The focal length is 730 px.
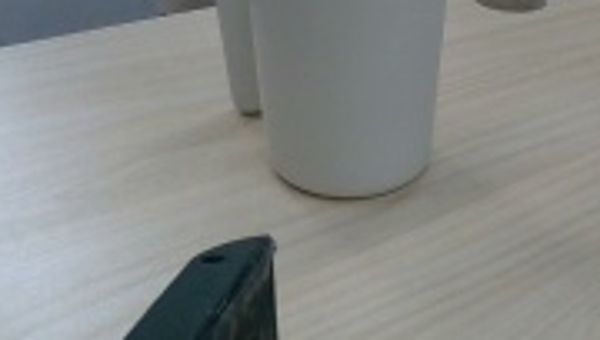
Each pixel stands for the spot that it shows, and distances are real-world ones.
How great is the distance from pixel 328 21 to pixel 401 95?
1.60 inches

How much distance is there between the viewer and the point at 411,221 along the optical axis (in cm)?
27.5

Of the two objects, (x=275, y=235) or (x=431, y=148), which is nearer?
(x=275, y=235)

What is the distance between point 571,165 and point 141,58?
0.237 m

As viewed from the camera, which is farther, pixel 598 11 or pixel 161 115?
pixel 598 11

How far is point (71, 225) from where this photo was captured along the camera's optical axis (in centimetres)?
28.5

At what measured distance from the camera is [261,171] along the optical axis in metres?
0.312

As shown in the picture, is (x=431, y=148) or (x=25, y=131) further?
(x=25, y=131)

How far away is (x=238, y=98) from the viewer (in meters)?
0.351

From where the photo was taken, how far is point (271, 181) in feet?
0.999

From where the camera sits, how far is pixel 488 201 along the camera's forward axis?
11.18 inches

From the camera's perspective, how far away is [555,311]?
0.229m

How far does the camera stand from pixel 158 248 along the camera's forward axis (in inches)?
10.65

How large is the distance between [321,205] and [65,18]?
2149 mm

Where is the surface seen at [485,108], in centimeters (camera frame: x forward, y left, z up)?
(35.2, -9.2, 3.1)

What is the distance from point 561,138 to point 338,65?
12.9 centimetres

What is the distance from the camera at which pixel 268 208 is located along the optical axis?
28.9 centimetres

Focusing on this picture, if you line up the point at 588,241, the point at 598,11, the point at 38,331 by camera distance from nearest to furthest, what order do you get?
the point at 38,331, the point at 588,241, the point at 598,11

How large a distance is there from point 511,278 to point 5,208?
0.635 feet

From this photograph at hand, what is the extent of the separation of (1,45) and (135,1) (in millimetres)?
418

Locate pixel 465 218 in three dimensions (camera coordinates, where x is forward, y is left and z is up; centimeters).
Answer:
(27.6, -6.4, -1.9)

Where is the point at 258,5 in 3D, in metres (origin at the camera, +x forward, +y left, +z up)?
(0.264, 0.013, 0.057)

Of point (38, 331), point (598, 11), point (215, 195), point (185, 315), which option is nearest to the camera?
point (185, 315)
